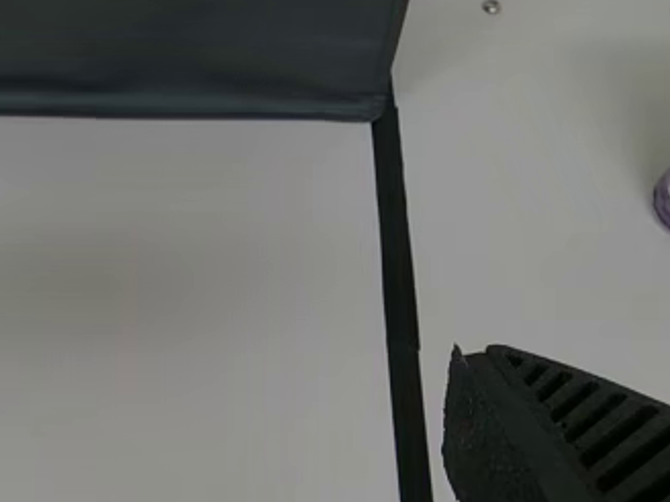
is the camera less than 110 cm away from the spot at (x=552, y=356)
Yep

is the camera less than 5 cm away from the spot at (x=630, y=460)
Nope

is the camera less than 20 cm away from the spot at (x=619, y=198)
Nope

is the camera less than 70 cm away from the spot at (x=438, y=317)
Yep

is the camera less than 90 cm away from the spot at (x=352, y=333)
Yep

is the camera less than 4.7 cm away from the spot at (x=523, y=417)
Nope

